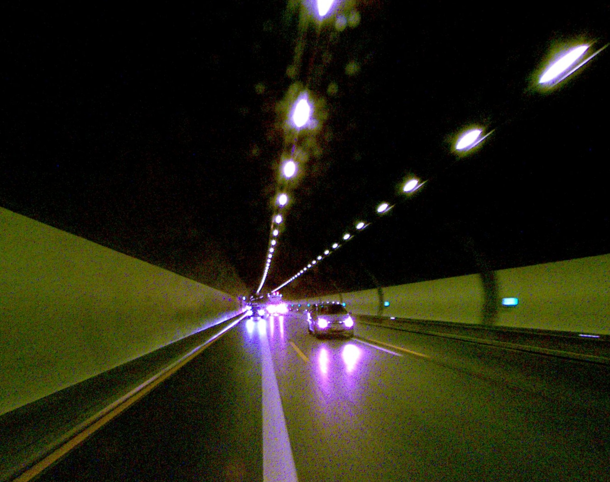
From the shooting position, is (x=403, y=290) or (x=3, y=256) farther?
(x=403, y=290)

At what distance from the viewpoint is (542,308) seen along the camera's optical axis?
62.4 ft

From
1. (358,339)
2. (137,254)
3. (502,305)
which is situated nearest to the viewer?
(137,254)

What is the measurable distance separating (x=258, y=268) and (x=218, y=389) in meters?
51.1

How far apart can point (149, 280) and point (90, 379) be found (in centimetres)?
575

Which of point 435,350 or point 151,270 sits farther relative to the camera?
point 151,270

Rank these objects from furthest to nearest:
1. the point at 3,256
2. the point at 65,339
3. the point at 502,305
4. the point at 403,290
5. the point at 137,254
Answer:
the point at 403,290
the point at 502,305
the point at 137,254
the point at 65,339
the point at 3,256

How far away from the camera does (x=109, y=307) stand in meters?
9.47

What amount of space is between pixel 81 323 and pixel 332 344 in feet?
30.0

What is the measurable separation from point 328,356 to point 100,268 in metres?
6.76

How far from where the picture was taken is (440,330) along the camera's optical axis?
16.6 meters

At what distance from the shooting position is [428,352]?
1168 centimetres

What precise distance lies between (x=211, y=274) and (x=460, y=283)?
1637cm

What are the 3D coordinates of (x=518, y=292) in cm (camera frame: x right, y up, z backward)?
(1055, -272, -2088)

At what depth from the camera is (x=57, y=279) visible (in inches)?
277

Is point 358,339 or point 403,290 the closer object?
point 358,339

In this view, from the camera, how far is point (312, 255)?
52.9 meters

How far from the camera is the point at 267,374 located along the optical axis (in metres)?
8.72

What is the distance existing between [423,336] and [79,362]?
13.8 metres

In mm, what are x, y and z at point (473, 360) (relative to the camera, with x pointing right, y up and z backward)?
(4245, -3074, -10176)

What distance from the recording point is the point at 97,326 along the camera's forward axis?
28.0 ft

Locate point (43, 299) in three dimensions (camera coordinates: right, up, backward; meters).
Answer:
(-4.76, -1.03, -6.55)

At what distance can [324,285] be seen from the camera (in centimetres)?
7262
